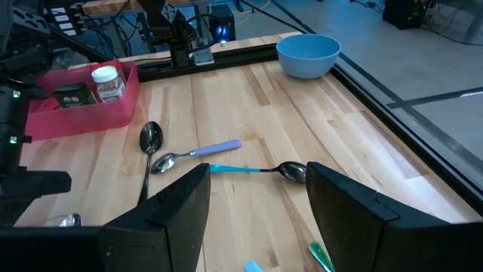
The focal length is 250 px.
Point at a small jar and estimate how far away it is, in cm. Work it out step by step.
Location: (108, 78)
Edges: (104, 67), (115, 100)
Span in the image = √((115 - 104)² + (100 - 67)²) = 35 px
Real span ≈ 6.6 cm
Depth = focal length × real span / span in the image = 250 × 6.6 / 35 = 47.1 cm
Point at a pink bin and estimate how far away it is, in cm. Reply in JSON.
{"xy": [53, 123], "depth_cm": 47.5}
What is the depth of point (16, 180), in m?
0.269
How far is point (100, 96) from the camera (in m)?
0.482
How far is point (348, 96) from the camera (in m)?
0.538
